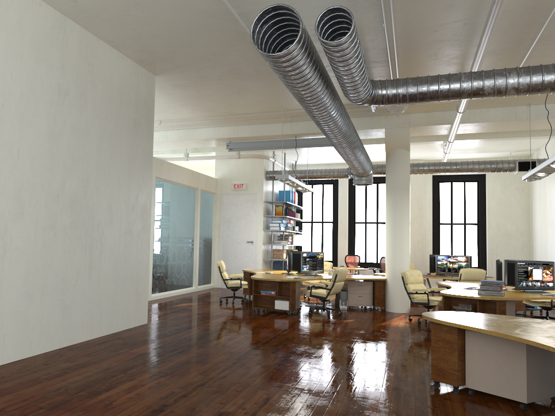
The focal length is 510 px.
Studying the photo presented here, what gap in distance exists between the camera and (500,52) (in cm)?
844

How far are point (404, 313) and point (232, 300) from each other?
3.99 meters

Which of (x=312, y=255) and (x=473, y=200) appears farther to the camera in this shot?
(x=473, y=200)

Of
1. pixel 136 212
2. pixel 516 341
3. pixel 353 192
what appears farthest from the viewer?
pixel 353 192

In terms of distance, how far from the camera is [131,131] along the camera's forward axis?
26.8ft

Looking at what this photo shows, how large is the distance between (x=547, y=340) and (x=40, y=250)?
530cm

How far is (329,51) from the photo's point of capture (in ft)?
17.3

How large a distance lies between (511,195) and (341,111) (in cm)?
1184

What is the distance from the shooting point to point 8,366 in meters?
5.26

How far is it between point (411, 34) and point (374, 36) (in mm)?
484

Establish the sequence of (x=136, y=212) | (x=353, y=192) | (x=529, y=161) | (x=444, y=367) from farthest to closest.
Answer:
(x=353, y=192)
(x=529, y=161)
(x=136, y=212)
(x=444, y=367)

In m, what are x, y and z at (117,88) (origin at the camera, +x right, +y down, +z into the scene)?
(-2.50, -1.89, 7.73)

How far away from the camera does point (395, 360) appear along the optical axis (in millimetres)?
7018

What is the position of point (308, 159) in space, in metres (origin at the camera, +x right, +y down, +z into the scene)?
(1.04, -1.70, 18.36)

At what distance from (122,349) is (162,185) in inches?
266

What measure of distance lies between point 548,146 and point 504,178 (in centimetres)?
274

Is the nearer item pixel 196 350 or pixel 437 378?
pixel 437 378

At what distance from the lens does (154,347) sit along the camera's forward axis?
680 centimetres

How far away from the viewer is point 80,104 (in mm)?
6786

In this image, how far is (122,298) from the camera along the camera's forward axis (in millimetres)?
7879

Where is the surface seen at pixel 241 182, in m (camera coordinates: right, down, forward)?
(-1.14, -0.81, 16.30)

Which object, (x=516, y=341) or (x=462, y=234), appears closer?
(x=516, y=341)

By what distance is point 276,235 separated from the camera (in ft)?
58.4
